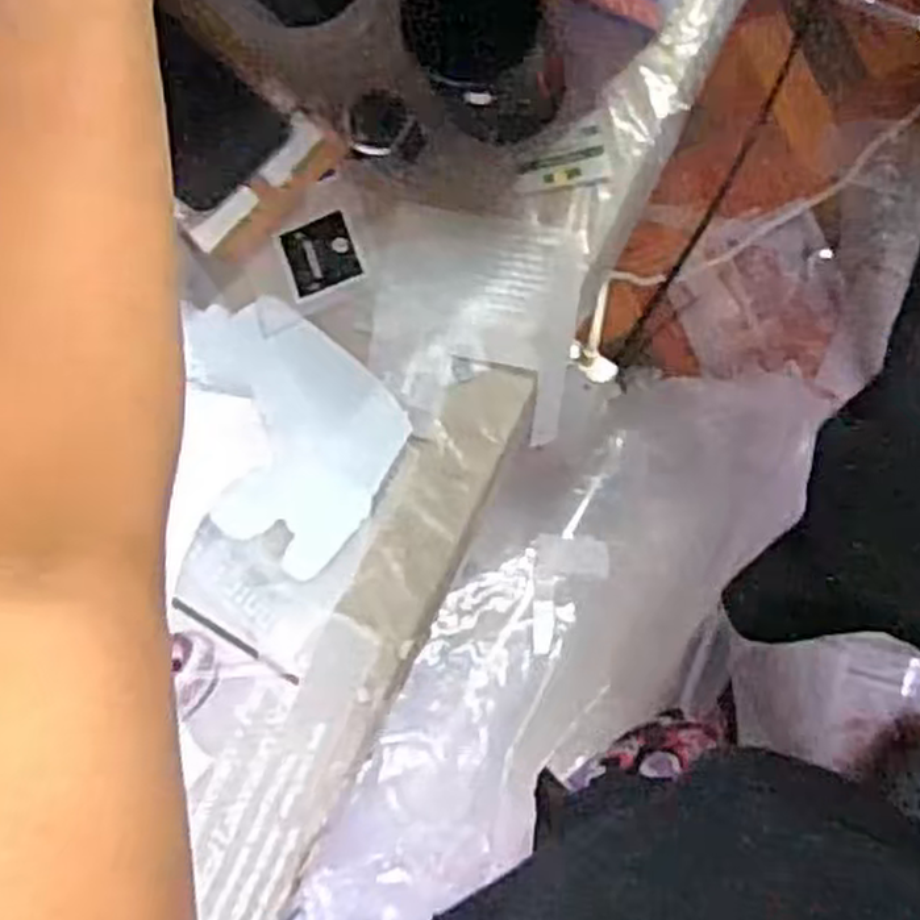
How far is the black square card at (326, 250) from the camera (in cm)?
63.4
